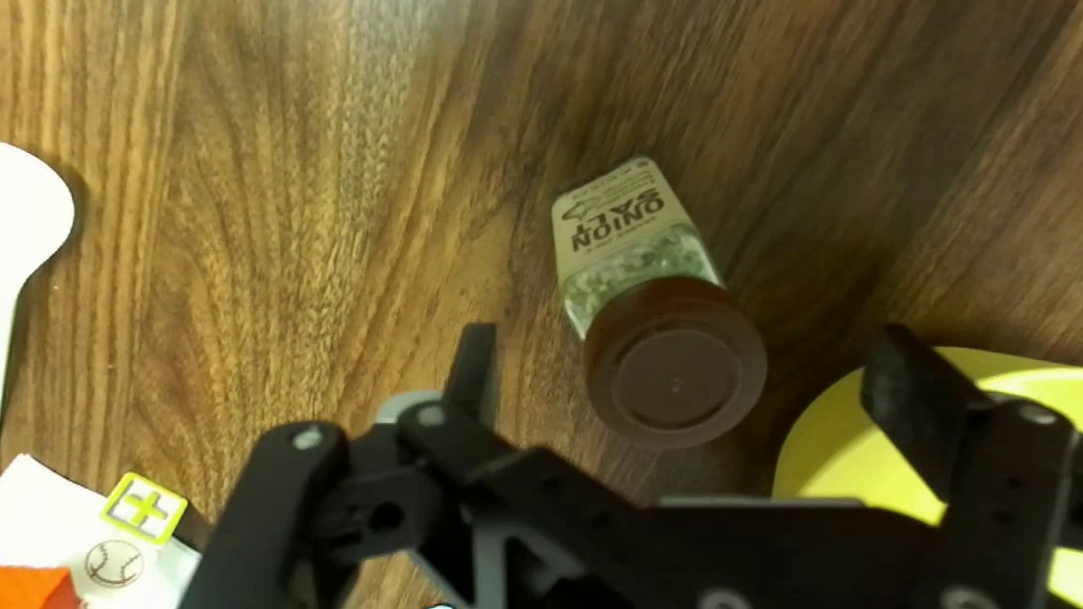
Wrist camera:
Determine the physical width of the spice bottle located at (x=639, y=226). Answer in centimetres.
3.8
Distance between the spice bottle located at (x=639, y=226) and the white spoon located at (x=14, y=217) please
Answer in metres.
0.222
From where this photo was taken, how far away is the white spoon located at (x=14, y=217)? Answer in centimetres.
24.4
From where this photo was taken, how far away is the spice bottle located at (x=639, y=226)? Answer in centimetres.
19.1
